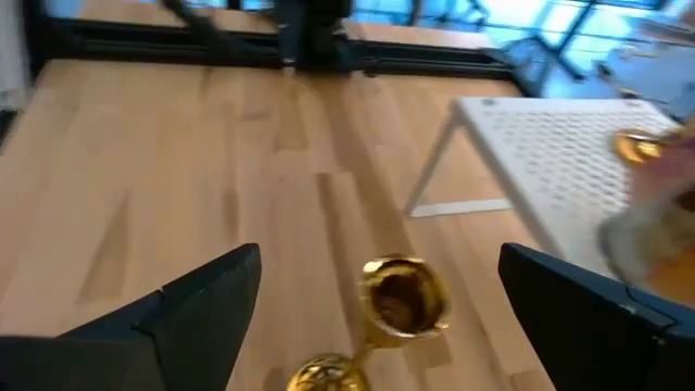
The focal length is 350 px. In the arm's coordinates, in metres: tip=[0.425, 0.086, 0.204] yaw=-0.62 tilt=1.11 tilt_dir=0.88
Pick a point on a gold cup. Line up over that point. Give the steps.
Gold cup: at (404, 299)
Spot straight below the gripper: (373, 294)
Error right in the image ≈ 0.013 m
Error up in the image ≈ 0.002 m
Image right, in the arm's axes = (cos(yaw), sin(yaw)) = (cos(-0.62), sin(-0.62)) = (0.814, -0.581)
Image up, in the arm's axes = (-sin(yaw), cos(yaw)) = (0.581, 0.814)
Move = error right × image right + error up × image up = 0.013 × (0.814, -0.581) + 0.002 × (0.581, 0.814) = (0.012, -0.006) m
New position = tip + move = (0.425, 0.086) + (0.012, -0.006) = (0.437, 0.080) m
Distance to move = √(0.012² + (-0.006)²) = 0.013 m
Lined up before the move (within 0.02 m)? 0.013 < 0.02, so yes
